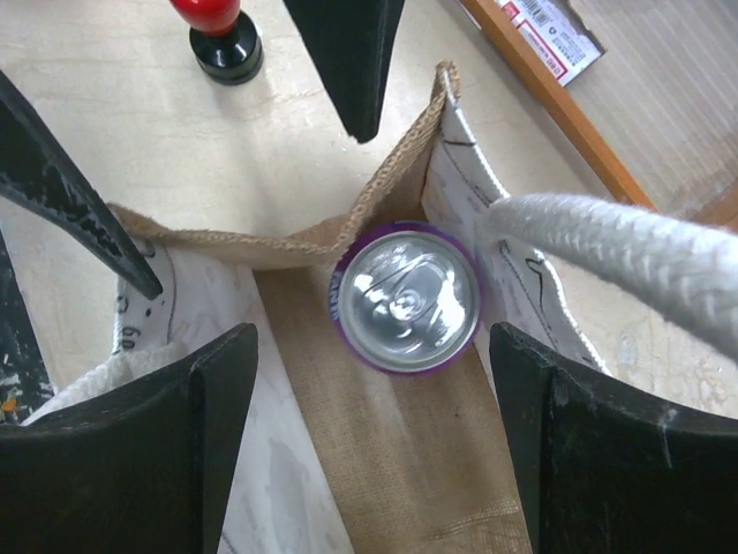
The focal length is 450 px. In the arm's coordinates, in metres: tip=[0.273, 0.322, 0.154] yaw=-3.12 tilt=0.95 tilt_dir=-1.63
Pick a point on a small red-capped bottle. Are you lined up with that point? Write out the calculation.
Small red-capped bottle: pixel (224, 35)
Going straight down, the gripper lands at: (366, 327)
Error right in the image ≈ -0.074 m
Error up in the image ≈ 0.162 m
Image right, in the arm's axes = (cos(yaw), sin(yaw)) = (cos(-3.12), sin(-3.12)) = (-1.000, -0.022)
Image up, in the arm's axes = (-sin(yaw), cos(yaw)) = (0.022, -1.000)
Move = error right * image right + error up * image up = -0.074 * (-1.000, -0.022) + 0.162 * (0.022, -1.000) = (0.078, -0.160) m
New position = tip + move = (0.273, 0.322) + (0.078, -0.160) = (0.351, 0.162) m
Length of the move = sqrt(0.078^2 + (-0.160)^2) = 0.178 m
Lined up (within 0.02 m)? 0.178 >= 0.02, so no
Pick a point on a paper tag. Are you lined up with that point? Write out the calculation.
Paper tag: pixel (565, 49)
Going straight down, the gripper lands at: (366, 327)
Error right in the image ≈ 0.135 m
Error up in the image ≈ 0.171 m
Image right, in the arm's axes = (cos(yaw), sin(yaw)) = (cos(-3.12), sin(-3.12)) = (-1.000, -0.022)
Image up, in the arm's axes = (-sin(yaw), cos(yaw)) = (0.022, -1.000)
Move = error right * image right + error up * image up = 0.135 * (-1.000, -0.022) + 0.171 * (0.022, -1.000) = (-0.131, -0.174) m
New position = tip + move = (0.273, 0.322) + (-0.131, -0.174) = (0.142, 0.148) m
Length of the move = sqrt((-0.131)^2 + (-0.174)^2) = 0.218 m
Lined up (within 0.02 m)? 0.218 >= 0.02, so no
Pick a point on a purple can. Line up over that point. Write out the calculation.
Purple can: pixel (406, 293)
Going straight down, the gripper lands at: (366, 327)
Error right in the image ≈ 0.015 m
Error up in the image ≈ 0.013 m
Image right, in the arm's axes = (cos(yaw), sin(yaw)) = (cos(-3.12), sin(-3.12)) = (-1.000, -0.022)
Image up, in the arm's axes = (-sin(yaw), cos(yaw)) = (0.022, -1.000)
Move = error right * image right + error up * image up = 0.015 * (-1.000, -0.022) + 0.013 * (0.022, -1.000) = (-0.015, -0.013) m
New position = tip + move = (0.273, 0.322) + (-0.015, -0.013) = (0.258, 0.309) m
Length of the move = sqrt((-0.015)^2 + (-0.013)^2) = 0.01985 m
Lined up before the move (within 0.02 m)? 0.01985 < 0.02, so yes
